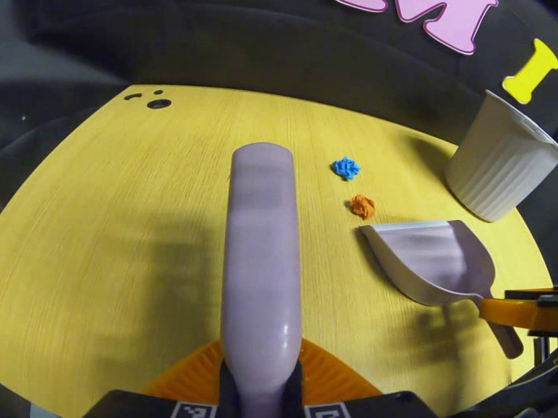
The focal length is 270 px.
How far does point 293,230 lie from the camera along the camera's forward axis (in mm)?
129

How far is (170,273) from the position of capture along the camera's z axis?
24.9cm

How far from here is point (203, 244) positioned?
282 millimetres

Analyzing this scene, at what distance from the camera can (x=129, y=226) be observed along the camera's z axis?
0.279m

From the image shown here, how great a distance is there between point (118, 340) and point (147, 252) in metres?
0.118

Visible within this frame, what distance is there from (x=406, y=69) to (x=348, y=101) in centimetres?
18.2

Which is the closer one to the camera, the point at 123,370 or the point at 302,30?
the point at 123,370

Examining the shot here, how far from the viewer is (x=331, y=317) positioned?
0.816 feet

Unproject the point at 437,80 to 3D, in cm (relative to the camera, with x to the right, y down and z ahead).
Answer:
(37.9, -34.6, 45.7)

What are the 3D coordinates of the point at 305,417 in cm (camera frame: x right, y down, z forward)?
(1.1, 7.7, 5.8)

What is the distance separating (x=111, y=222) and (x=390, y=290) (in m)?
0.361

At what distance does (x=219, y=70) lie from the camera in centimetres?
53.6

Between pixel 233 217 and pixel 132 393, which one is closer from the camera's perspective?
pixel 132 393

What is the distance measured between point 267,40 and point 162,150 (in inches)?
14.16

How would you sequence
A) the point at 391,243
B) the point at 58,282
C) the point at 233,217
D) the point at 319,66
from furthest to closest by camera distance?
the point at 319,66, the point at 391,243, the point at 58,282, the point at 233,217

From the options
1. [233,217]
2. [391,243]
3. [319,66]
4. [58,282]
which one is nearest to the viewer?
[233,217]

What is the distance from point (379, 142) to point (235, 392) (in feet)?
1.894

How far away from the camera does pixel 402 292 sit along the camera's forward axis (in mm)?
285

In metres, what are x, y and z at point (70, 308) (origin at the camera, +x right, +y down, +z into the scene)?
(-0.218, 0.117, 0.187)

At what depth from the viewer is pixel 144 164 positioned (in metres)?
0.357

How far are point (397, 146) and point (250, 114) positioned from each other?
0.340m

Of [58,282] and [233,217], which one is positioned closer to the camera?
[233,217]

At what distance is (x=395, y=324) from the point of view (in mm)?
252
